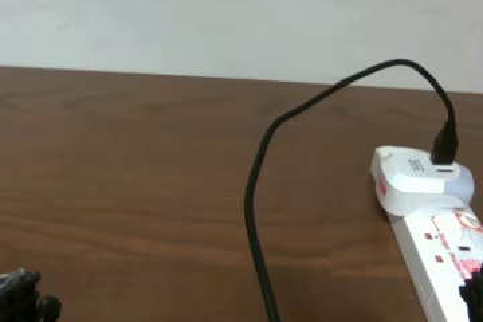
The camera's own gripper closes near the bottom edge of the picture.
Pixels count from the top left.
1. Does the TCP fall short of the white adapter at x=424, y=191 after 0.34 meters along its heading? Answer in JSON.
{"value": false}
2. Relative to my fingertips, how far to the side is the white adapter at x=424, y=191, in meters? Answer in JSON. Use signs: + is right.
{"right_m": 0.144}
